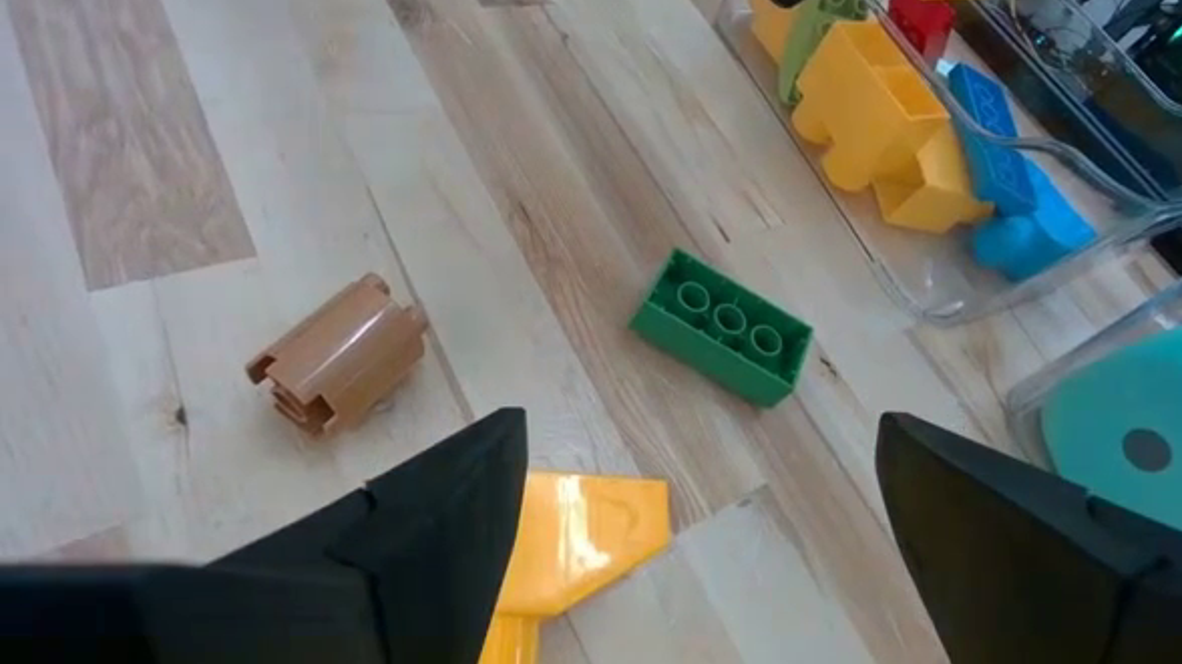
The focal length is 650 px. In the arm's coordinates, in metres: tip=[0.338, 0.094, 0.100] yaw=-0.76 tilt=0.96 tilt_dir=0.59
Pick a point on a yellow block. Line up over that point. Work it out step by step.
Yellow block: at (575, 534)
Going straight down, the gripper lands at: (588, 551)
Gap right in the image ≈ -0.004 m
Gap up in the image ≈ 0.004 m
Image right, in the arm's axes = (cos(yaw), sin(yaw)) = (cos(-0.76), sin(-0.76)) = (0.725, -0.689)
Image up, in the arm's axes = (-sin(yaw), cos(yaw)) = (0.689, 0.725)
Move = gap right * image right + gap up * image up = -0.004 * (0.725, -0.689) + 0.004 * (0.689, 0.725) = (0.000, 0.006) m
Target = tip + move = (0.338, 0.094) + (0.000, 0.006) = (0.338, 0.100) m
Length of the move = sqrt(0.000^2 + 0.006^2) = 0.006 m
Already lined up (within 0.02 m)? 0.006 < 0.02, so yes
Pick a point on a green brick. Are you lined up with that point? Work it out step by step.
Green brick: at (724, 326)
Going straight down, the gripper lands at: (588, 551)
Gap right in the image ≈ 0.055 m
Gap up in the image ≈ 0.093 m
Image right, in the arm's axes = (cos(yaw), sin(yaw)) = (cos(-0.76), sin(-0.76)) = (0.725, -0.689)
Image up, in the arm's axes = (-sin(yaw), cos(yaw)) = (0.689, 0.725)
Move = gap right * image right + gap up * image up = 0.055 * (0.725, -0.689) + 0.093 * (0.689, 0.725) = (0.104, 0.030) m
Target = tip + move = (0.338, 0.094) + (0.104, 0.030) = (0.442, 0.124) m
Length of the move = sqrt(0.104^2 + 0.030^2) = 0.108 m
Lined up (within 0.02 m)? 0.108 >= 0.02, so no
